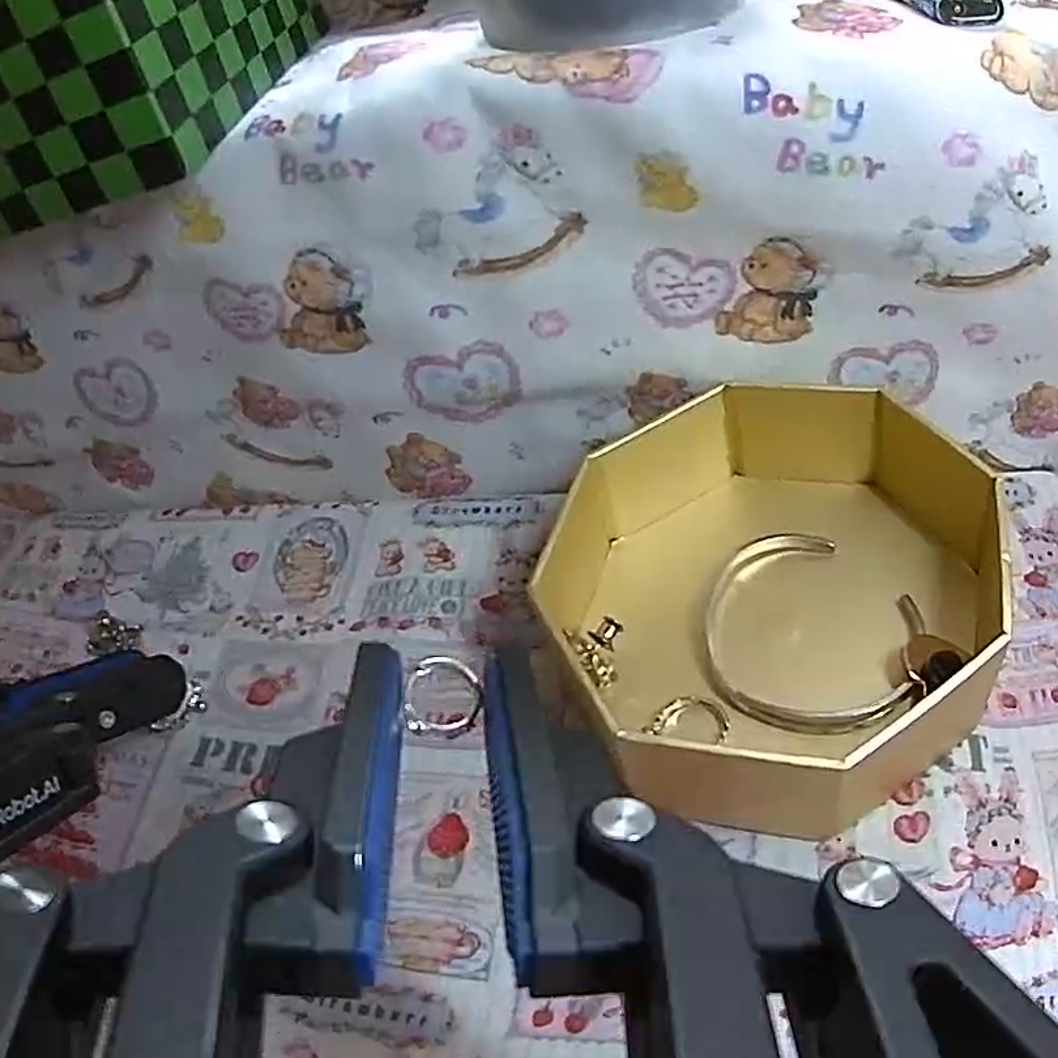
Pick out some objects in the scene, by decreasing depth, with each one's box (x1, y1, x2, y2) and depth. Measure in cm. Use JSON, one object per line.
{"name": "gold octagonal box", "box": [530, 384, 1012, 839], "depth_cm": 22.3}
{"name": "gold earring", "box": [568, 615, 623, 691], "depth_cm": 20.8}

